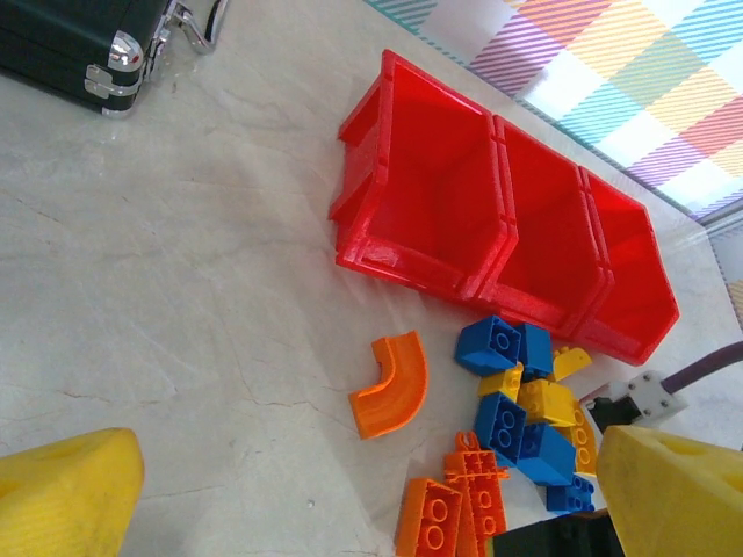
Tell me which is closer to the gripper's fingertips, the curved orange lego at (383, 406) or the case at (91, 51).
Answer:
curved orange lego
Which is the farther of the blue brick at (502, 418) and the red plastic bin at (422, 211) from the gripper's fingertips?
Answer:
red plastic bin
